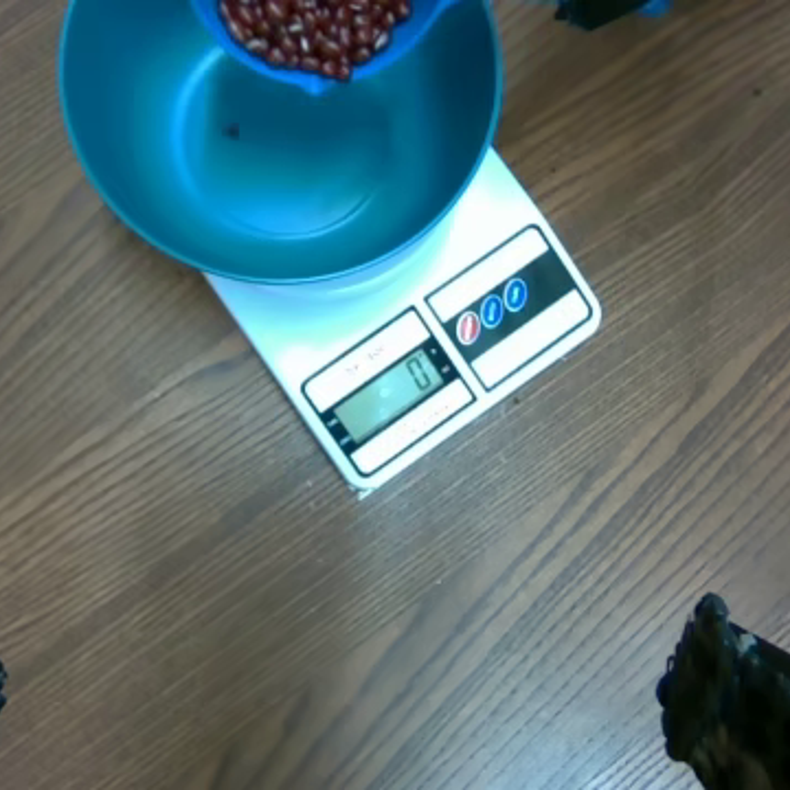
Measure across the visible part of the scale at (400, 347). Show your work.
Real size ≈ 15.1 cm
Opposite edges: (284, 388), (540, 214)
Apparent size = √((540 − 284)² + (388 − 214)²) = 310 px
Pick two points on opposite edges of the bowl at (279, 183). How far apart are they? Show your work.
Real size ≈ 15.7 cm
Opposite edges: (73, 141), (490, 141)
Apparent size = 490 − 73 = 417 px
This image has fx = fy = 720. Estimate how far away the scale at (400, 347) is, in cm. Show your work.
Distance = focal length × real size ÷ apparent size = 720 × 15.1 ÷ 310 = 35.1 cm
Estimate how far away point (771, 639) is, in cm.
35.8
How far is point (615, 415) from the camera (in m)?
0.365
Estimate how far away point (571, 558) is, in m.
0.358
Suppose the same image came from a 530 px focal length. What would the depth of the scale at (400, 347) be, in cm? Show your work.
Distance = focal length × real size ÷ apparent size = 530 × 15.1 ÷ 310 = 25.8 cm
